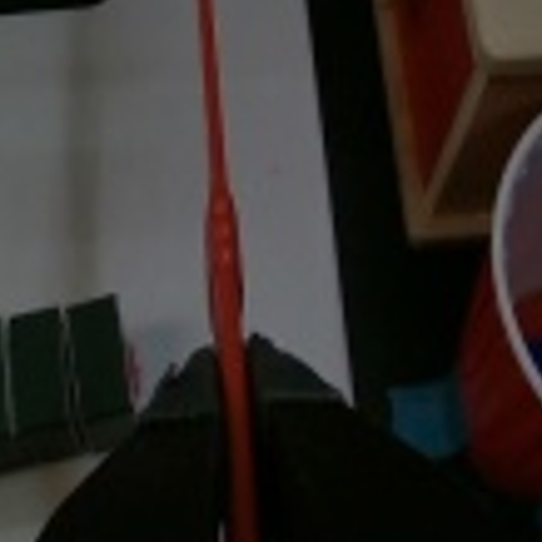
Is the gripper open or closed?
The gripper looks closed, or nearly so, with its dark jaws together around a thin red cord-like object.
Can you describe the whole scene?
A dark gripper reaches in from the bottom, with a long, thin red cord-like object running up from it across a pale surface. A dark green object with pale strands sits on the left, and a wooden item with red inside, a rounded red object and a small blue item are on the right. The picture is dim and a little blurry.
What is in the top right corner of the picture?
It is part of a light wooden box-like object with a red interior.
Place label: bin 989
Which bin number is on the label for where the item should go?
The item should go in bin 989.
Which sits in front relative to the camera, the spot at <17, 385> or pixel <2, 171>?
The spot at <17, 385> is closer.
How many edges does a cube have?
A cube has twelve edges.
